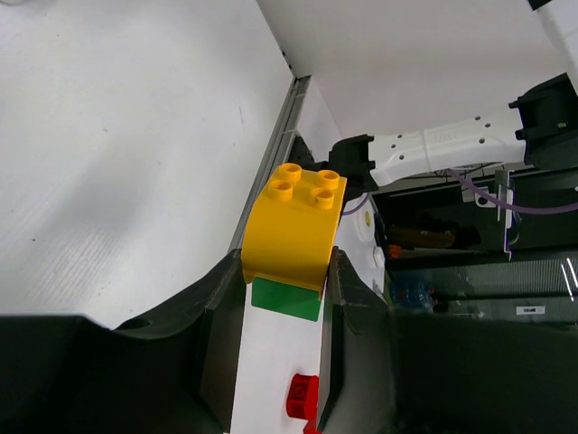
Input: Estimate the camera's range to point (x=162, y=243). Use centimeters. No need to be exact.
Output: I'd say 35 cm.
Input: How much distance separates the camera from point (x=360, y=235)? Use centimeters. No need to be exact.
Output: 92 cm, roughly.
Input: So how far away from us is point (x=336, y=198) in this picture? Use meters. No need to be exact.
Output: Its depth is about 0.13 m.
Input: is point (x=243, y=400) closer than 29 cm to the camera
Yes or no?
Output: No
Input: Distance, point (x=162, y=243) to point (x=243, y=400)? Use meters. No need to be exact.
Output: My estimate is 0.22 m.
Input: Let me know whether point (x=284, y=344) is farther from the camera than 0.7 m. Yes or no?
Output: No
